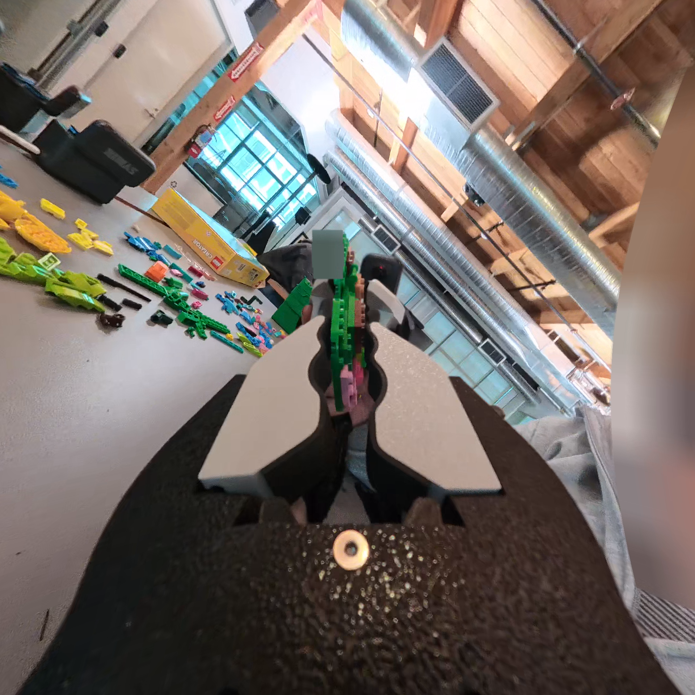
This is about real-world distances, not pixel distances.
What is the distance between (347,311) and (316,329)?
0.028 metres

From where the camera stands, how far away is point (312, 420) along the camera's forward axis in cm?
7.8

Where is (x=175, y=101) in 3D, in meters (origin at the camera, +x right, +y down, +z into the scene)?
(-2.402, -3.445, 4.078)

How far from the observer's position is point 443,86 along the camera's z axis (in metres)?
2.299

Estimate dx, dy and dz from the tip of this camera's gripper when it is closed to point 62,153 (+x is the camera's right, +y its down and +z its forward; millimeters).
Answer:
(-316, -205, 180)

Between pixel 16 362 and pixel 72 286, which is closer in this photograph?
pixel 16 362

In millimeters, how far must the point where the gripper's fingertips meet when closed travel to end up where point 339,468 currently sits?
162

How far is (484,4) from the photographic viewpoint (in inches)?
94.52

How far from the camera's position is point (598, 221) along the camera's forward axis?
296.3 centimetres

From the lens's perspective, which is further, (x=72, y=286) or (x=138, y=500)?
(x=72, y=286)

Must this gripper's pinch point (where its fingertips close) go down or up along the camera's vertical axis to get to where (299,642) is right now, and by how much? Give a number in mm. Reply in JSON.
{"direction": "down", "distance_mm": 50}

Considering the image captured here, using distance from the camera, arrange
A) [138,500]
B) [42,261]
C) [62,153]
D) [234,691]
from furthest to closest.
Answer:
[62,153] > [42,261] > [138,500] > [234,691]

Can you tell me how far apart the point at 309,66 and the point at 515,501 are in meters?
5.700

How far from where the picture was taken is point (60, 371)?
0.152 m

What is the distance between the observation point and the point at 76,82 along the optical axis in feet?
10.168

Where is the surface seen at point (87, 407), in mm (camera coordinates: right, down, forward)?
(-132, 30, 149)

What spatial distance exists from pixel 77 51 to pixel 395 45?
321.9 centimetres

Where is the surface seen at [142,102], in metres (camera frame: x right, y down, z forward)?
(-2.662, -3.189, 3.791)

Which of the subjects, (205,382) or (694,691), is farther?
(205,382)

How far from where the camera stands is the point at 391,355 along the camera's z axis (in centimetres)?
10.4

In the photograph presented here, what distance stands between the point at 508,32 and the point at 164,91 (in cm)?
412.3

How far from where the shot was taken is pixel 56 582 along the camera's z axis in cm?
9.3

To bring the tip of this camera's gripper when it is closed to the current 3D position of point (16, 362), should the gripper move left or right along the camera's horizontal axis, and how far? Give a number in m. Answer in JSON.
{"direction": "left", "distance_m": 0.157}

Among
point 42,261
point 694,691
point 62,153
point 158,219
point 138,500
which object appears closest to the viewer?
point 138,500

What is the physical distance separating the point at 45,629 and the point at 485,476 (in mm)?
131

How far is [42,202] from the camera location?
26.2cm

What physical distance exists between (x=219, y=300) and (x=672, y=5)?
3134 mm
